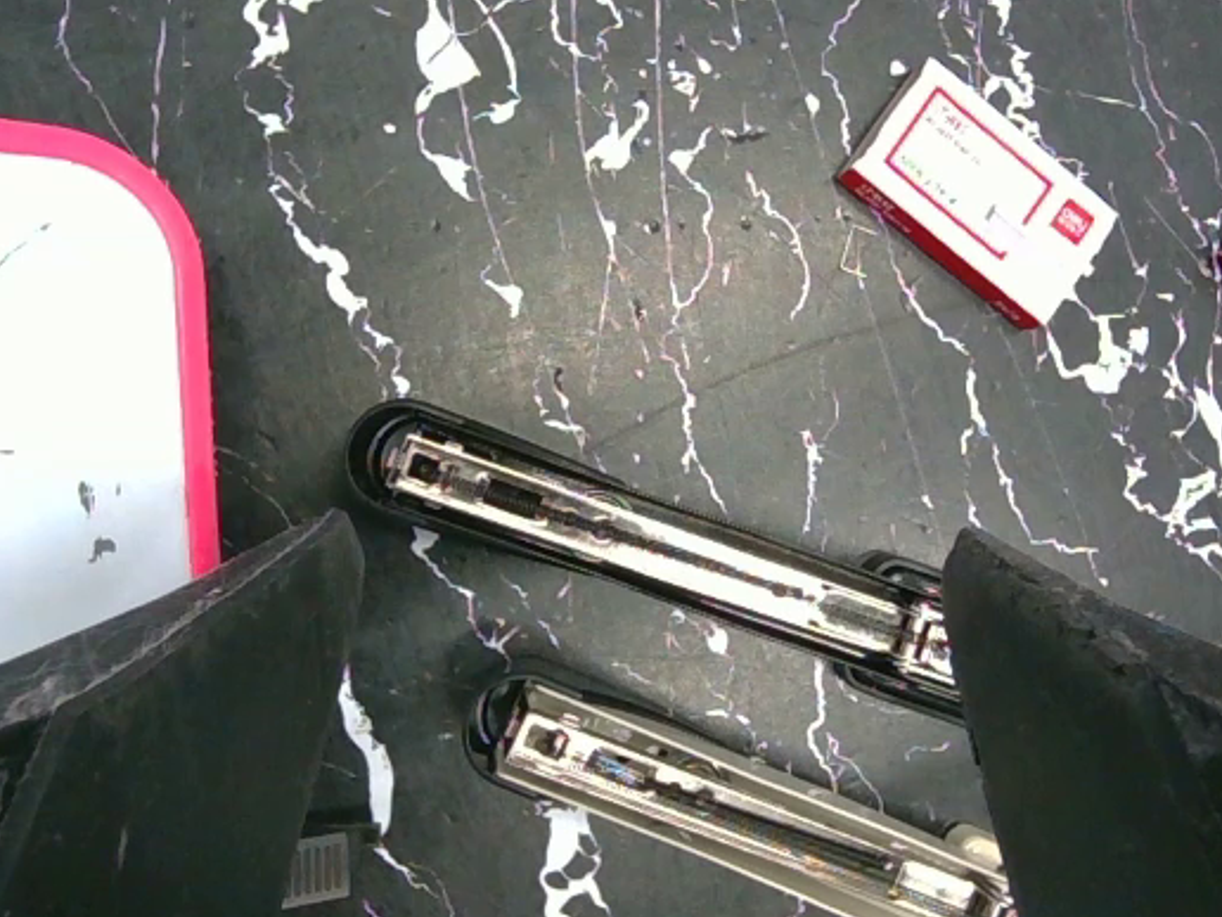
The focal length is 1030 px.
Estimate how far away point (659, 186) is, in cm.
26.8
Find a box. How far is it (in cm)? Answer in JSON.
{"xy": [953, 176], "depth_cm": 27.1}
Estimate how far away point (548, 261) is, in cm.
26.3
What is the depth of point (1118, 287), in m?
0.291
